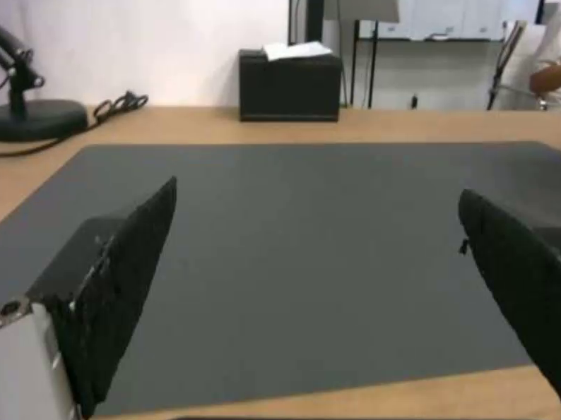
**Question:** Measured from the camera, is pixel column 175, row 392 farther than pixel column 186, row 116? Return JSON.
**Answer:** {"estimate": false}

**Question:** Which of pixel column 183, row 289 and the black tissue box at pixel column 289, row 84 is at the front, depth-wise? Return JSON.
**Answer:** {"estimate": "pixel column 183, row 289"}

**Question:** Relative to the camera, is pixel column 13, row 272 farther off than pixel column 475, row 10? Return JSON.
**Answer:** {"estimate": false}

**Question:** What depth would a depth sensor at the camera report for pixel column 535, row 3, in centimetres? Return JSON.
**Answer:** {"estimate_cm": 263.4}

**Question:** Not the pixel distance, the real one: how far is pixel column 535, row 3 from the black tissue box at pixel column 289, row 84, in centimetres? Return JSON.
**Answer:** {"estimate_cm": 306.5}

